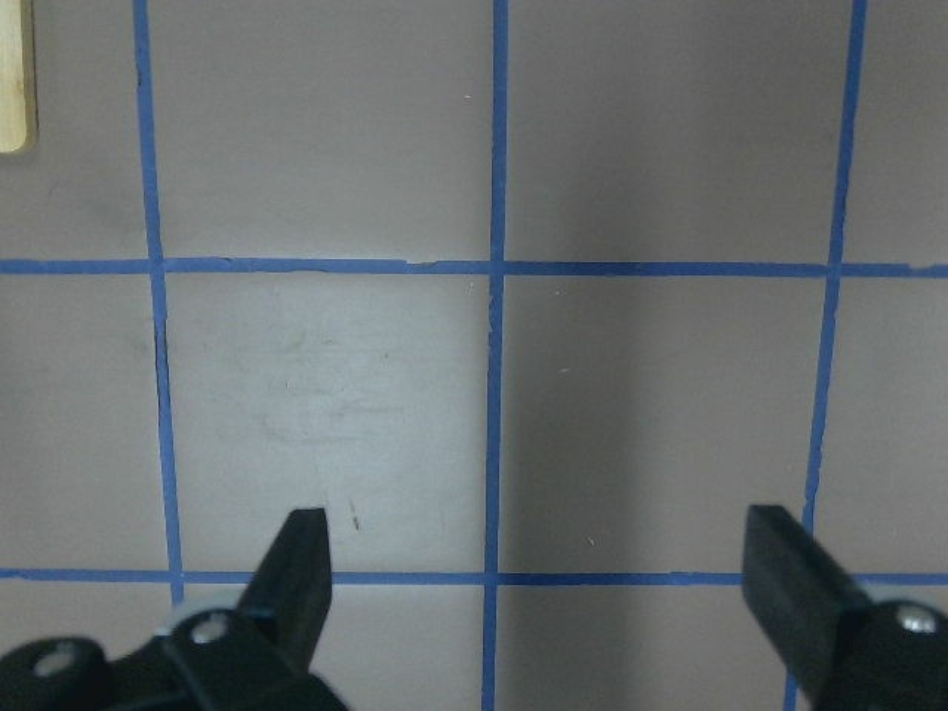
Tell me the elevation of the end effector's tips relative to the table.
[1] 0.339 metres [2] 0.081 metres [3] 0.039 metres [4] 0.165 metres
[1]
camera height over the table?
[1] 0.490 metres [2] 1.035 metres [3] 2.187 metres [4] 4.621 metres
[1]
